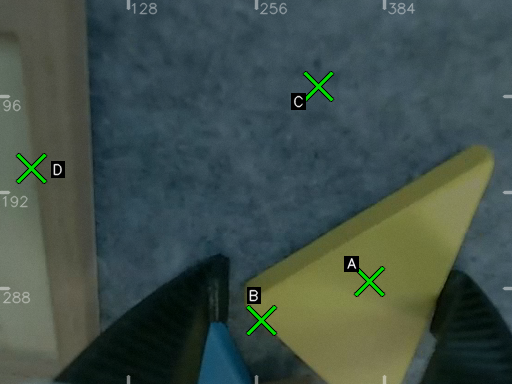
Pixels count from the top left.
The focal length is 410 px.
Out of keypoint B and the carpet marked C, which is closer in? the carpet marked C
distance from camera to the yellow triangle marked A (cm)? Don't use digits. eleven centimetres
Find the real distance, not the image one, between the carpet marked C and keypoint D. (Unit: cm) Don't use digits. seven centimetres
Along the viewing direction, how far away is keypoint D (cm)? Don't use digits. ten centimetres
